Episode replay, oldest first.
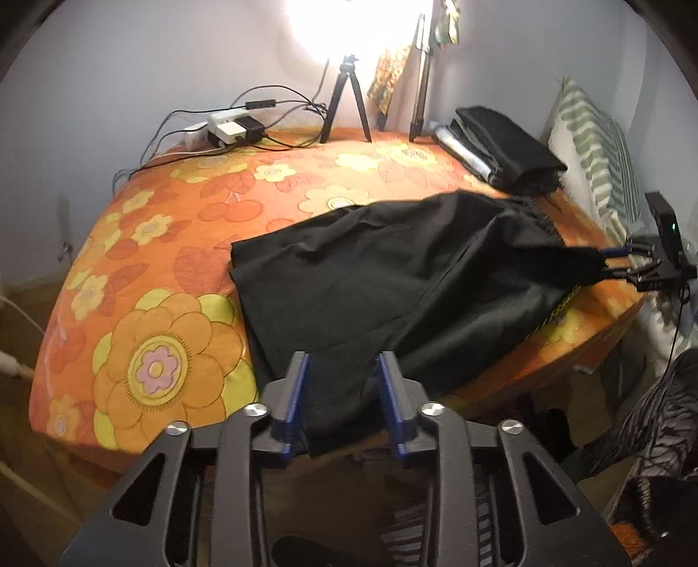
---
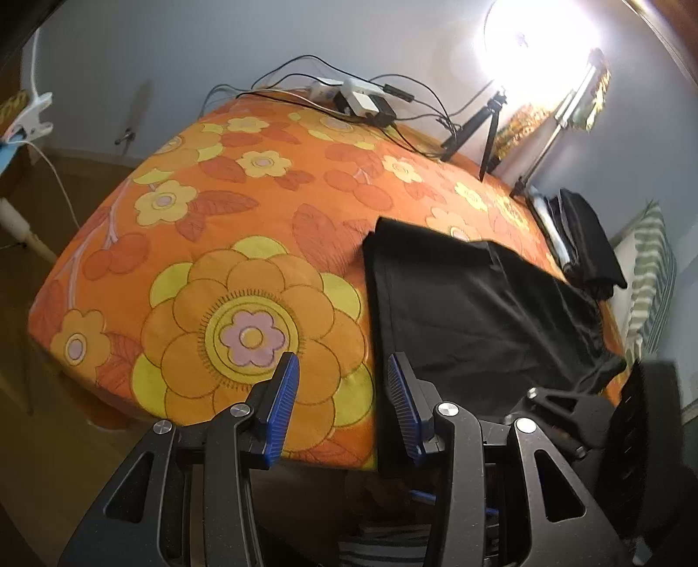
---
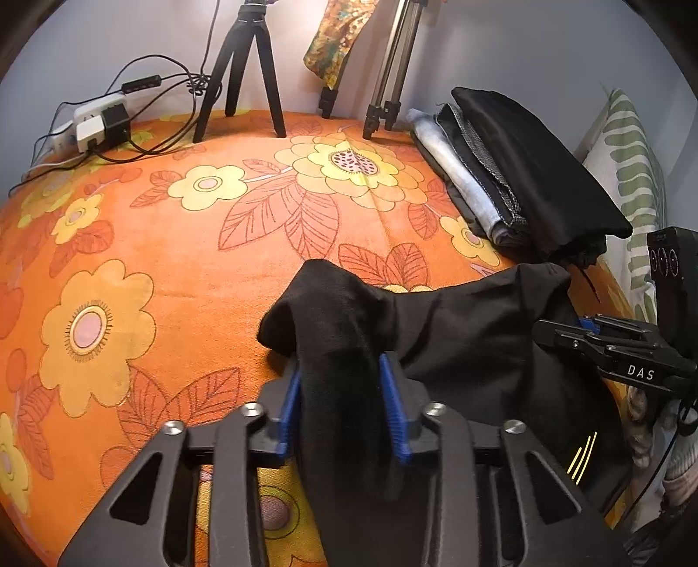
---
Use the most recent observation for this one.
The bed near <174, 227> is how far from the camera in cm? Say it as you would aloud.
seventeen centimetres
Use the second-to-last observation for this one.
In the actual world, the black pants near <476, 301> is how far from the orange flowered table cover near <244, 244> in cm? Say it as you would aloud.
twenty-three centimetres
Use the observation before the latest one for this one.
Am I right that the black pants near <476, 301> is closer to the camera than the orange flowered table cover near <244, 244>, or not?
no
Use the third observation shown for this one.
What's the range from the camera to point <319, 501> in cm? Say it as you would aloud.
eight centimetres
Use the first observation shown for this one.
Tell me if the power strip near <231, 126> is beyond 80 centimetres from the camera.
no
